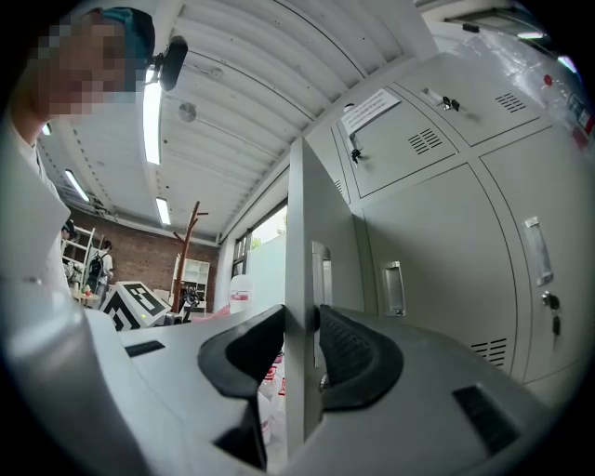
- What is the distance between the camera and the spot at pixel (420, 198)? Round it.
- Somewhere near 23 cm.
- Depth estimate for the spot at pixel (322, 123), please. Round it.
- It's 122 cm away.
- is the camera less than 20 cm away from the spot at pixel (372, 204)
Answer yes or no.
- No
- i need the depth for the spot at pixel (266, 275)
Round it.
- The camera is 221 cm from the spot at pixel (266, 275).
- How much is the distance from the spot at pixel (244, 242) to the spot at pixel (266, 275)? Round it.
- I get 175 cm.
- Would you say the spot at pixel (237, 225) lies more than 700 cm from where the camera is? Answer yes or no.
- No
